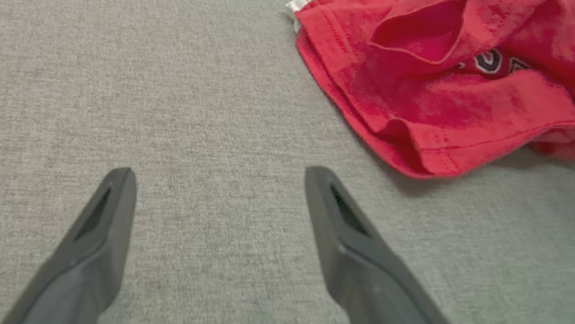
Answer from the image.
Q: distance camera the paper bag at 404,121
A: I'd need a view that shows the paper bag, and this one doesn't.
